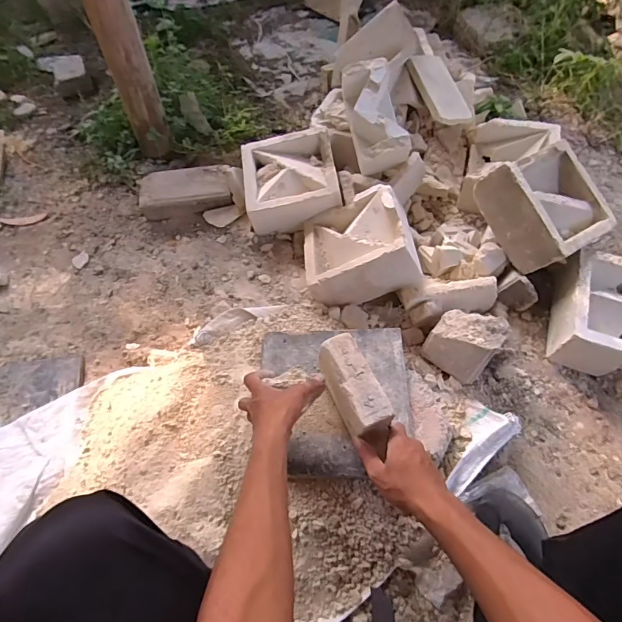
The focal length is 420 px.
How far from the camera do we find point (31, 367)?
799 mm

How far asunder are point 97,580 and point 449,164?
3.389ft

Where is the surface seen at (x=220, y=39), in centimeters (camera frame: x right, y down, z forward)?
(-30.2, -90.3, 140.7)

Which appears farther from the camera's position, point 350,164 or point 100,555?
point 350,164

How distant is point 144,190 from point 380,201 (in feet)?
1.806

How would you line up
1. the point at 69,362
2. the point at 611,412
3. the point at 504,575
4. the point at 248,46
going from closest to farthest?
1. the point at 504,575
2. the point at 611,412
3. the point at 69,362
4. the point at 248,46

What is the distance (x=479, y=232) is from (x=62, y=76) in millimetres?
1302

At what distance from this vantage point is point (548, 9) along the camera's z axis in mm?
1230

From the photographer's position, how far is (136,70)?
0.926 meters

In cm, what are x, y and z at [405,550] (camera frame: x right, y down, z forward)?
(13.6, 34.4, 60.7)

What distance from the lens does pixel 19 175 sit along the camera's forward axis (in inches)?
44.99

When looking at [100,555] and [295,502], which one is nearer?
[100,555]

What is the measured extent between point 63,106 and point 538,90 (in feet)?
4.555

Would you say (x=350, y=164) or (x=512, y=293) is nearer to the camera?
(x=512, y=293)

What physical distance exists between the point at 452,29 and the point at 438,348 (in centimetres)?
117.3

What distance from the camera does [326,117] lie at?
3.241 ft

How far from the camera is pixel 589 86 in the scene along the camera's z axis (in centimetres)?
112.2

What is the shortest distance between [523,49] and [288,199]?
2.868 feet

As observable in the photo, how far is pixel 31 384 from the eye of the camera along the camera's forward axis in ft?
2.556

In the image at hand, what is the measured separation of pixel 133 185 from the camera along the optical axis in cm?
106.8

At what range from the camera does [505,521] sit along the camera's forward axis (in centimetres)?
61.7

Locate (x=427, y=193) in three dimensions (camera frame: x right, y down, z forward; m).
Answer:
(0.272, -0.275, 0.986)

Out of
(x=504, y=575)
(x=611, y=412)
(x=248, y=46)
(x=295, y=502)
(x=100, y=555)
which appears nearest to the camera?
(x=100, y=555)
